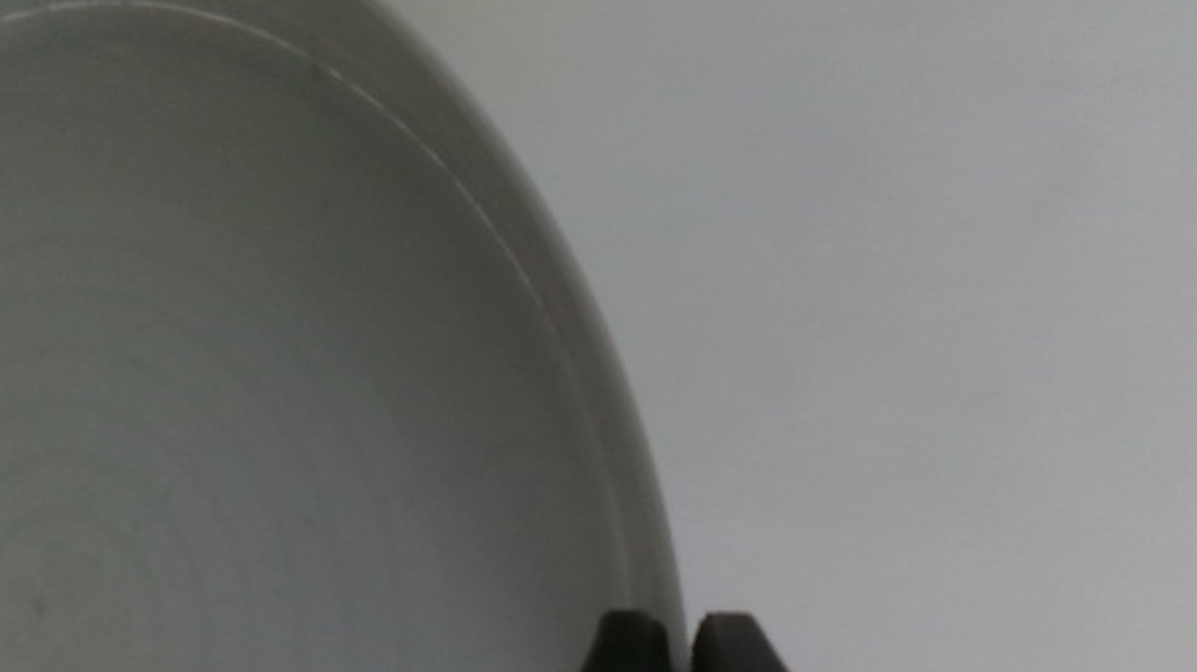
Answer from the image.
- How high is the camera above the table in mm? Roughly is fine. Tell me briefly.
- It's 255 millimetres up.
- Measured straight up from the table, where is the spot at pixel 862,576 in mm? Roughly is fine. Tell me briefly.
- Its height is 0 millimetres.
